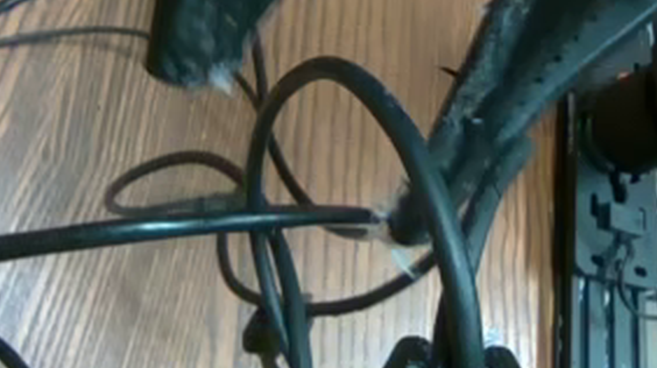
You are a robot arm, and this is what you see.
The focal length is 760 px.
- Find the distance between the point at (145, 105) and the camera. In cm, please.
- Close to 40.6 cm.
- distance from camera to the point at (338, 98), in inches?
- I'd estimate 17.7 in.
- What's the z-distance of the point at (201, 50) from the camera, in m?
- About 0.131 m.
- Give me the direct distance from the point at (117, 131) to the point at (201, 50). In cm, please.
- Around 27.8 cm.
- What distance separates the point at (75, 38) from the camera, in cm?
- Estimated at 40.2 cm.
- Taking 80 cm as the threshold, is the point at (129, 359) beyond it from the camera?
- no
